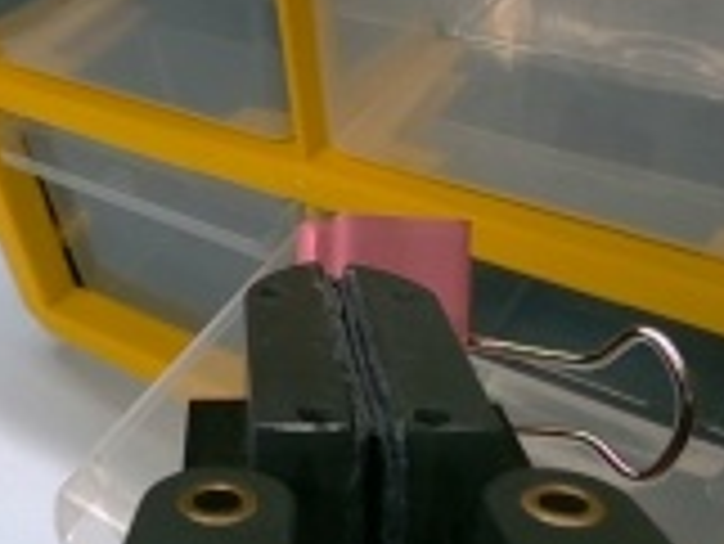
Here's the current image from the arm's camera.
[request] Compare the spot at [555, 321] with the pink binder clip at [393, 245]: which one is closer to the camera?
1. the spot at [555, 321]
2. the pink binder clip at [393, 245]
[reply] 2. the pink binder clip at [393, 245]
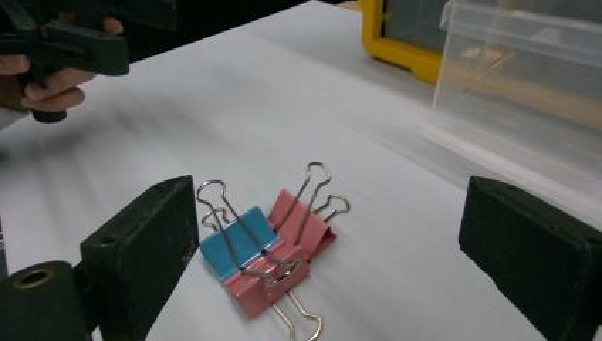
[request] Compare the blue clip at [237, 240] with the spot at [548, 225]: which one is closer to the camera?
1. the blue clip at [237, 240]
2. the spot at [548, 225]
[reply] 2. the spot at [548, 225]
